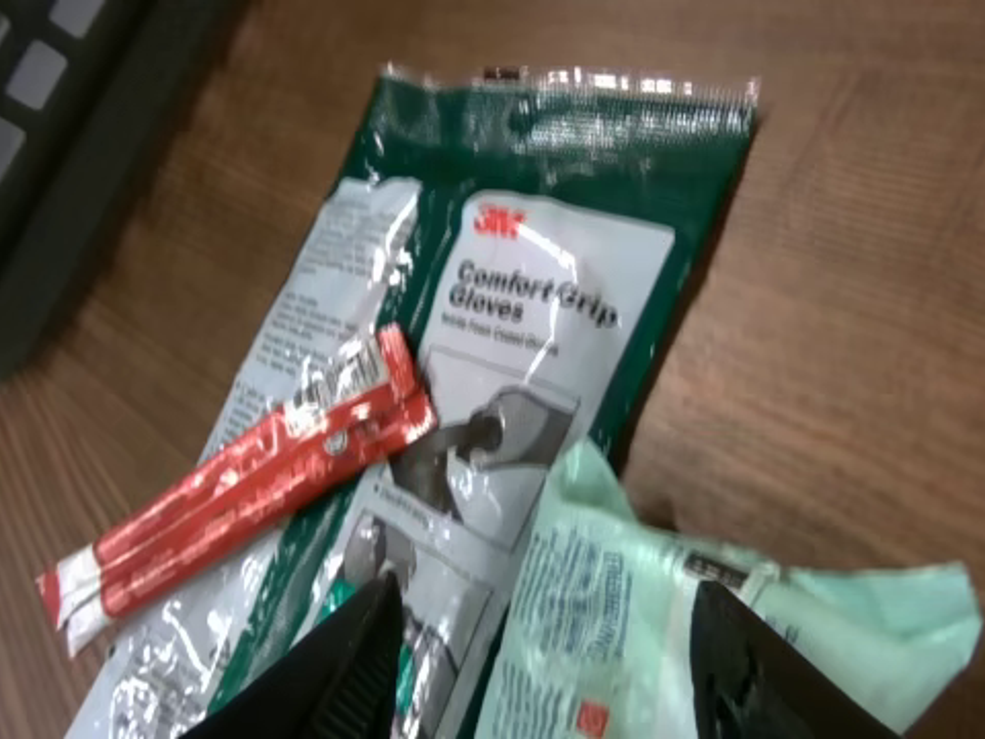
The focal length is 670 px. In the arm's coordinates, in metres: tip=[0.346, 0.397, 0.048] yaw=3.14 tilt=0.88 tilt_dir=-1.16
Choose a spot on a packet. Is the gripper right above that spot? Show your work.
Packet: at (589, 670)
Going straight down, the gripper lands at: (611, 612)
Error right in the image ~ -0.005 m
Error up in the image ~ -0.010 m
Image right, in the arm's axes = (cos(yaw), sin(yaw)) = (cos(3.14), sin(3.14)) = (-1.000, 0.002)
Image up, in the arm's axes = (-sin(yaw), cos(yaw)) = (-0.002, -1.000)
Move = error right * image right + error up * image up = -0.005 * (-1.000, 0.002) + (-0.010) * (-0.002, -1.000) = (0.005, 0.010) m
New position = tip + move = (0.346, 0.397) + (0.005, 0.010) = (0.351, 0.407) m
Distance to move = sqrt(0.005**2 + 0.010**2) = 0.011 m
Lined up (within 0.02 m)? 0.011 < 0.02, so yes
